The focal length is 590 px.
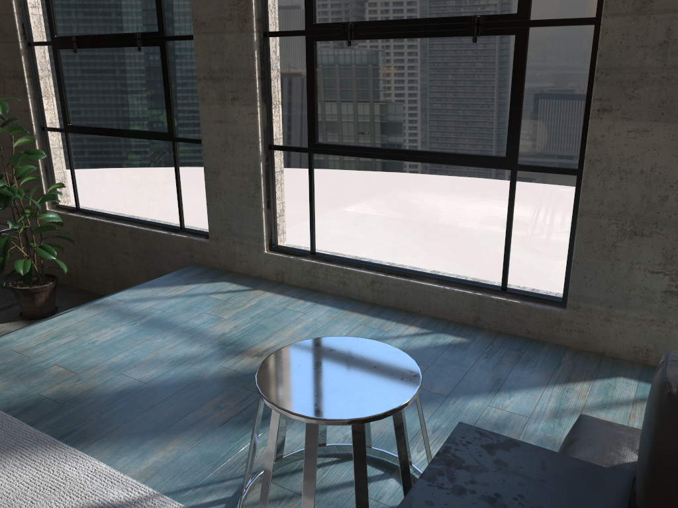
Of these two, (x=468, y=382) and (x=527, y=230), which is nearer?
(x=468, y=382)

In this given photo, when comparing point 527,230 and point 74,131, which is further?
point 74,131

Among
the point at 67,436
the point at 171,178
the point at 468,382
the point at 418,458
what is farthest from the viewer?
the point at 171,178

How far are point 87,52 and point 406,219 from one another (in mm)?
2636

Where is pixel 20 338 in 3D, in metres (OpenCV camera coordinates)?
(-1.57, 0.42, 2.89)

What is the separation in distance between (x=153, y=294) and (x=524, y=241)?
209 cm

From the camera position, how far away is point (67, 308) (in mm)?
4394

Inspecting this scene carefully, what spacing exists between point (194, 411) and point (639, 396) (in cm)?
176

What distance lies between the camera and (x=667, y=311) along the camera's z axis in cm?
249

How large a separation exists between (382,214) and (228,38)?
4.37ft

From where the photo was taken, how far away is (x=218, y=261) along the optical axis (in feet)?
12.7

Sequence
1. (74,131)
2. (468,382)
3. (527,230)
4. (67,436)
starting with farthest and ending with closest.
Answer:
(74,131), (527,230), (468,382), (67,436)

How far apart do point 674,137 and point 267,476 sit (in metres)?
2.00

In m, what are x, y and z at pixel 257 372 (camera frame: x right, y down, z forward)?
(-0.22, 0.32, 1.59)

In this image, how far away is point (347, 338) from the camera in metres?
1.78

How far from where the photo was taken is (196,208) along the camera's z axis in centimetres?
393

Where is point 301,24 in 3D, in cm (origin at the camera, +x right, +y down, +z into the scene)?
(-20, -123, 314)

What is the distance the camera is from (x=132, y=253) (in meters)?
4.31

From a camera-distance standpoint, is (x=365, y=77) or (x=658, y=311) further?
(x=365, y=77)

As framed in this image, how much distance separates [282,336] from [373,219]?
2.72 feet

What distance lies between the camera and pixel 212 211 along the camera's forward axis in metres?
3.76

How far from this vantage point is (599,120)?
2.44 m

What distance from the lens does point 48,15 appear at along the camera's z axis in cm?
420
